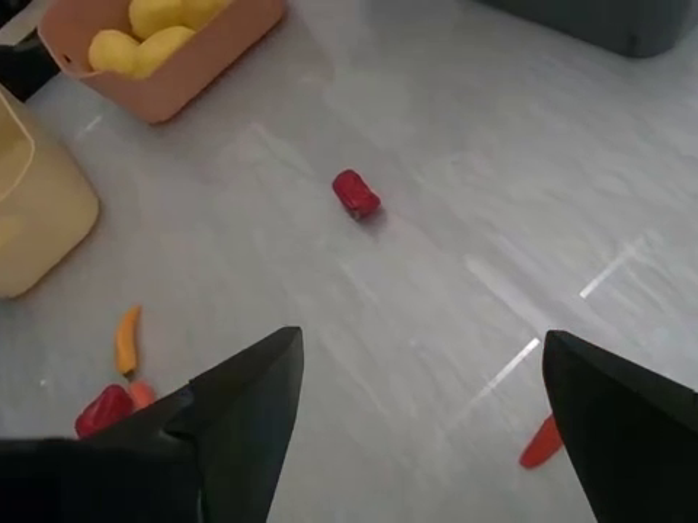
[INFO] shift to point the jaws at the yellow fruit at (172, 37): 19.2 cm to the left and 9.7 cm up
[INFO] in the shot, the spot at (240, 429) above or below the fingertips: below
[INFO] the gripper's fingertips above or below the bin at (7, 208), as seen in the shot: below
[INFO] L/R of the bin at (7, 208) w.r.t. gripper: left
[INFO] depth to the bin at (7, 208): 33.5 cm
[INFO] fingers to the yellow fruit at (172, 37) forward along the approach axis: 34.8 cm
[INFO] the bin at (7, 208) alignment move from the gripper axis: 28.0 cm to the left and 2.5 cm down
